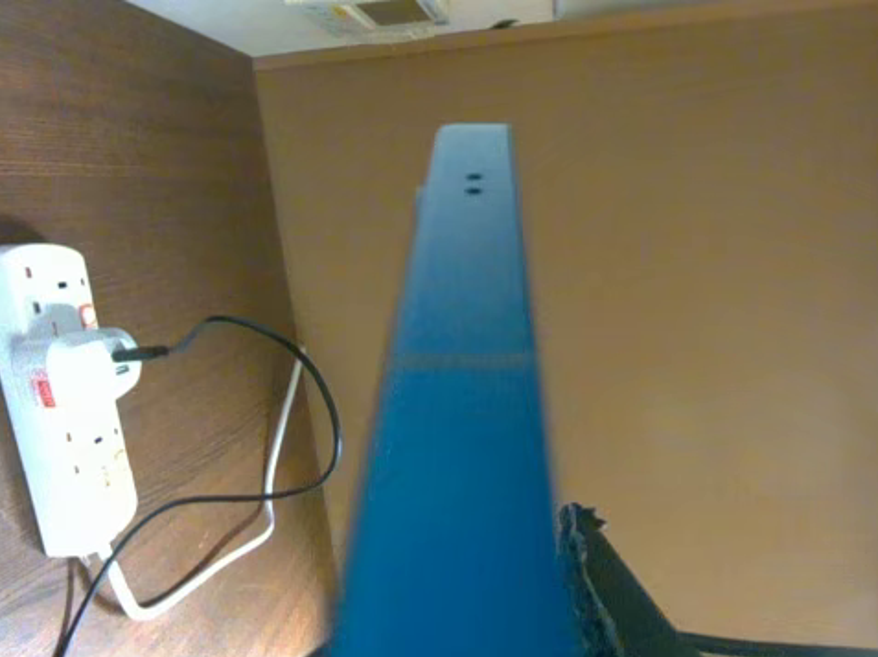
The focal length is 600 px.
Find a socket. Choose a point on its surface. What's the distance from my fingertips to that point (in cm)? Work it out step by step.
Where the fingertips would meet: pixel (518, 544), depth: about 9.5 cm
Socket: pixel (50, 343), depth: about 35.4 cm
Forward = object depth - fingertip depth = 35.4 - 9.5 = 25.9 cm
Right of the fingertips: about -28.3 cm
Down from the fingertips: about -2.7 cm
Distance = sqrt(forward^2 + right^2 + down^2) = sqrt(25.9^2 + (-28.3)^2 + (-2.7)^2) = 38.5 cm
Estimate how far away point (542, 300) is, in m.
0.74
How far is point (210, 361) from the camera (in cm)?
59.6
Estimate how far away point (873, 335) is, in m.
0.70
